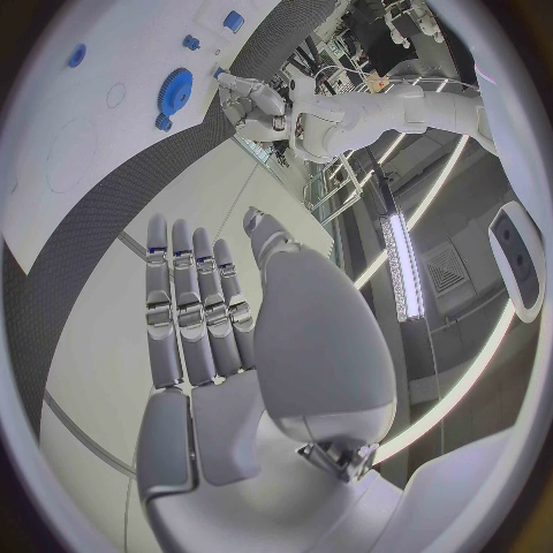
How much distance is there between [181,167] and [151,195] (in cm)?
11.5

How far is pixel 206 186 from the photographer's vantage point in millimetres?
1123

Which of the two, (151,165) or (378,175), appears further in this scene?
(378,175)

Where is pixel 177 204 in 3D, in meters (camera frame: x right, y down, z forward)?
(-0.689, -0.423, 0.992)

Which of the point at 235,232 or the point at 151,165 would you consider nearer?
the point at 151,165

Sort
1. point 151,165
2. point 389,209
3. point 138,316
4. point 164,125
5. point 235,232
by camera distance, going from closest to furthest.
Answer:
point 164,125
point 151,165
point 389,209
point 138,316
point 235,232

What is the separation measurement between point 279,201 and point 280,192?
0.061 m

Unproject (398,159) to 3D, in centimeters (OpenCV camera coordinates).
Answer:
(277.4, -204.6, 239.4)

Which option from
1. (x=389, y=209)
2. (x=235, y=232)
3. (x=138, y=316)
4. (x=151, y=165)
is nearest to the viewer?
(x=151, y=165)

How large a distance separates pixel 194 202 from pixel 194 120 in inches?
38.11

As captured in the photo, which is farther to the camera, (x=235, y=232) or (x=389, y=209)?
(x=235, y=232)

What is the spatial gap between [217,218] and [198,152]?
0.849 m

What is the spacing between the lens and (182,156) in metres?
0.299

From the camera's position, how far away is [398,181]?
8.176 feet

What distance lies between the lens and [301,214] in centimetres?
140.9

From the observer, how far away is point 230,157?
1169mm

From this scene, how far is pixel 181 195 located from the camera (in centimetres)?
100.6

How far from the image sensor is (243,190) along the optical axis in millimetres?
1247

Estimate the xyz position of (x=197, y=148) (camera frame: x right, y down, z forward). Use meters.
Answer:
(-0.203, -0.282, 0.349)

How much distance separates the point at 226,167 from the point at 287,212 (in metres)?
0.622

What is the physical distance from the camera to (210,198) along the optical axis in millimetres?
1150

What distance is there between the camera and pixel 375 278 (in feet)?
7.218

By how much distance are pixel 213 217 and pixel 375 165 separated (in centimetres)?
113.1
